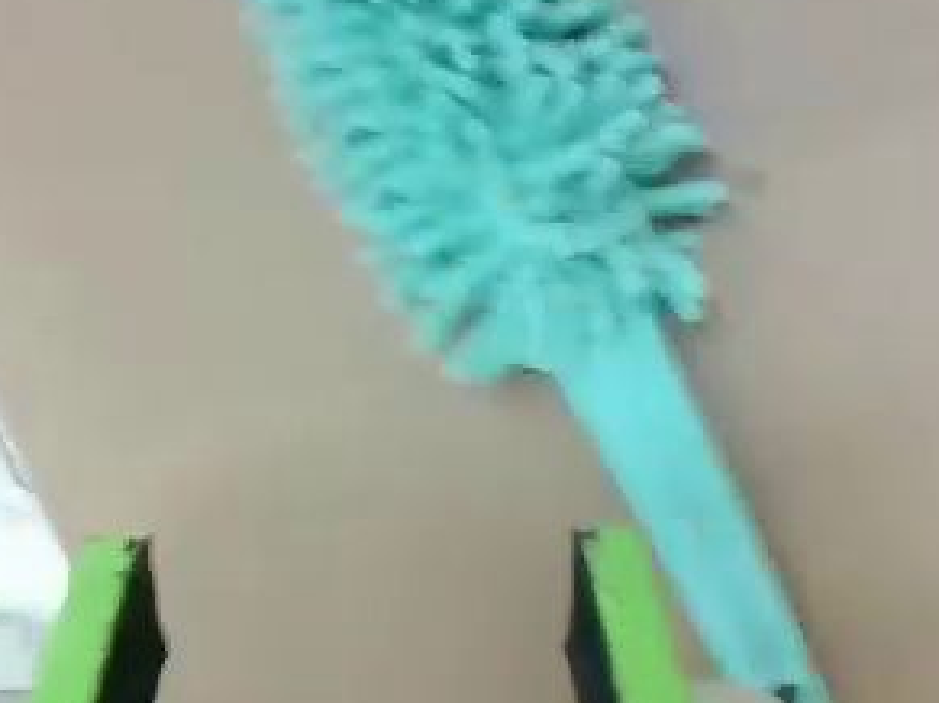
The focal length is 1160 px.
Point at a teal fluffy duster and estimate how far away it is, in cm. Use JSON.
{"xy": [482, 114], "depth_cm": 36.3}
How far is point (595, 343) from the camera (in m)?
0.358
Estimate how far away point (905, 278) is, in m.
0.336
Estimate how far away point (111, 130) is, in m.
0.431
